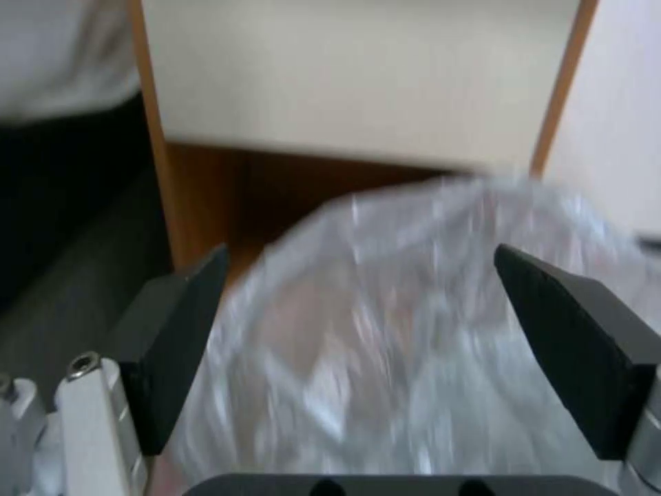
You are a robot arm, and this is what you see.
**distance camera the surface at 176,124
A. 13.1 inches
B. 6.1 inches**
A

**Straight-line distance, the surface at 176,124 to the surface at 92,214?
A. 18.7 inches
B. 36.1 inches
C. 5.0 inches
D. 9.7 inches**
C

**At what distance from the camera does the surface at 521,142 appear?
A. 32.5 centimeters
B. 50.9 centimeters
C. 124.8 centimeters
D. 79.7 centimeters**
A

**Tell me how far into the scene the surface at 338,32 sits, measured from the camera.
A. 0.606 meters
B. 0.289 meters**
B

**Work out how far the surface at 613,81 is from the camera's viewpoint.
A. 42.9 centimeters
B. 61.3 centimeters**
B

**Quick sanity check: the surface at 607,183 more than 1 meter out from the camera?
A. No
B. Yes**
A

